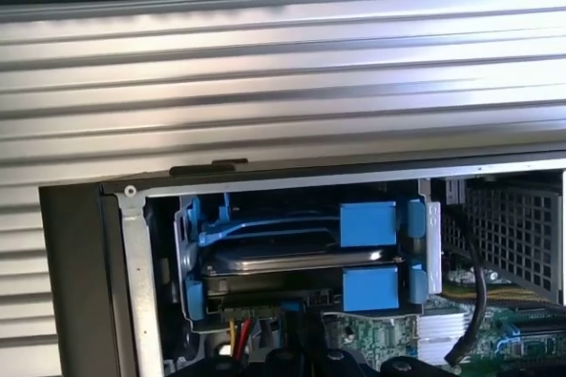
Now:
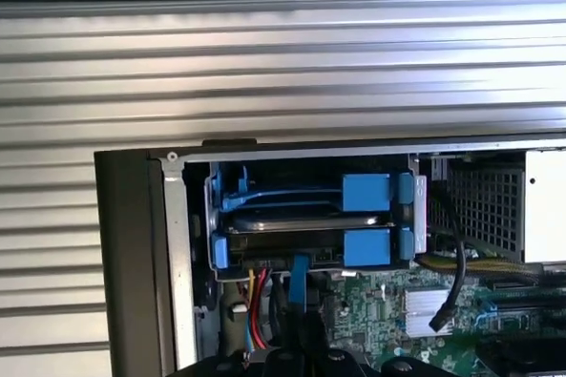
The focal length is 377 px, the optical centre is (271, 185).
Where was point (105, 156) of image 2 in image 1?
[51, 191]
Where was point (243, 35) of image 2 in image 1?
[230, 35]
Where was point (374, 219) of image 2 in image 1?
[379, 254]
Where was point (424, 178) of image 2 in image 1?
[437, 204]
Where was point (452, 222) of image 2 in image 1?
[470, 245]
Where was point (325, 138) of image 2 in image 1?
[324, 147]
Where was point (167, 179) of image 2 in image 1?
[125, 218]
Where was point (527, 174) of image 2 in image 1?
[564, 199]
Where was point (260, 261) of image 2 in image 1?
[242, 311]
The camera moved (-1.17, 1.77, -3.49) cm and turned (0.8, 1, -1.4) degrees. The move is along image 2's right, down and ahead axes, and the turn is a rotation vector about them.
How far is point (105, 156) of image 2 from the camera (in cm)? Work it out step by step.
Match in image 1: (51, 191)
Lens distortion: small
Corrected for the turn = (51, 191) rotated by (-0.8, -1, 1.4) degrees = (42, 191)
Disparity in x = 42 − 105 = -63 px
Pixels from centre = 42 − 271 = -229 px
Depth = (focal length × move right − pixels from centre × move ahead) / disparity = (377 × (-1.17) − (-229) × (-3.49)) / (-63) = (-441.09 − 799.21) / (-63) = -1240.3 / (-63) = 19.7 cm
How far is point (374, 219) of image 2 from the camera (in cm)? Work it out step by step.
Match in image 1: (379, 254)
Lens distortion: small
Corrected for the turn = (379, 254) rotated by (-0.8, -1, 1.4) degrees = (370, 262)
Disparity in y = 262 − 219 = 43 px
Pixels from centre = 262 − 185 = 77 px
Depth = (focal length × move down − pixels from centre × move ahead) / disparity = (377 × 1.77 − 77 × (-3.49)) / 43 = (667.29 − (-268.73)) / 43 = 936.02 / 43 = 21.8 cm
